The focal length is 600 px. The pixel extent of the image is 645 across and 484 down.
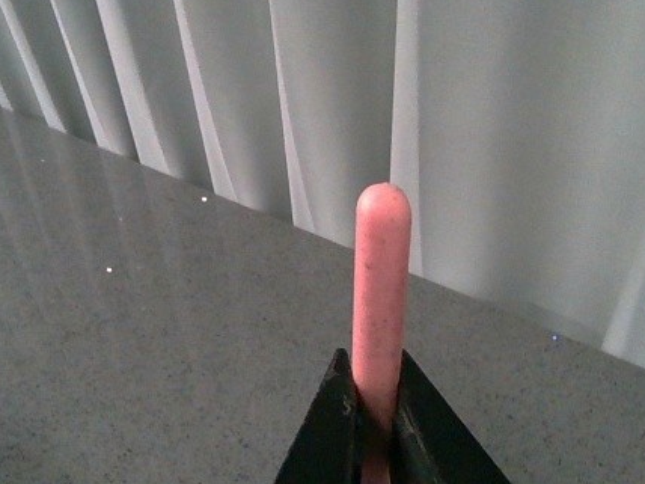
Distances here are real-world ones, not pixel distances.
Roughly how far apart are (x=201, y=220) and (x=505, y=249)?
13.10 inches

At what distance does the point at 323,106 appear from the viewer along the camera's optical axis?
1.737 ft

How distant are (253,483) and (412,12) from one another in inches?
13.10

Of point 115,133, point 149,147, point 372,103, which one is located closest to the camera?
point 372,103

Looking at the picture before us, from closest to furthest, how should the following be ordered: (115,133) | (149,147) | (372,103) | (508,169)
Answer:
(508,169) < (372,103) < (149,147) < (115,133)

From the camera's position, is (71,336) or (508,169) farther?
(71,336)

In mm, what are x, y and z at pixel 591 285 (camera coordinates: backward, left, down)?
(-486, -215, 35)

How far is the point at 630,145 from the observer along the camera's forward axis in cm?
41.0

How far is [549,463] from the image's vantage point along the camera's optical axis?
384mm

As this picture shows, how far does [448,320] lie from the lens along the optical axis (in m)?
0.500

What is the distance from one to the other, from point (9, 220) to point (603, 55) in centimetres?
66.1

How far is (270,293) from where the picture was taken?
21.68 inches

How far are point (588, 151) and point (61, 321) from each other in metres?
0.469

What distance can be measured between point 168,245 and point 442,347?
31.4cm

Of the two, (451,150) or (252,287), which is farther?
(252,287)

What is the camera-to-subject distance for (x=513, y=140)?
17.79 inches

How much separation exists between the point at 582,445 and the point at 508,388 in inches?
2.43

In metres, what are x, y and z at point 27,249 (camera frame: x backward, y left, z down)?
(-0.658, 0.329, 0.008)

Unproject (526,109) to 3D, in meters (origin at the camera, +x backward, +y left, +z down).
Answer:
(-0.437, -0.148, -0.096)

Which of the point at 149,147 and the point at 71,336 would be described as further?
the point at 149,147

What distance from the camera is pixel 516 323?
0.490m

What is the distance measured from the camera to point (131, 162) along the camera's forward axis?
0.816m

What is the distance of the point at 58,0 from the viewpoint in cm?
72.0
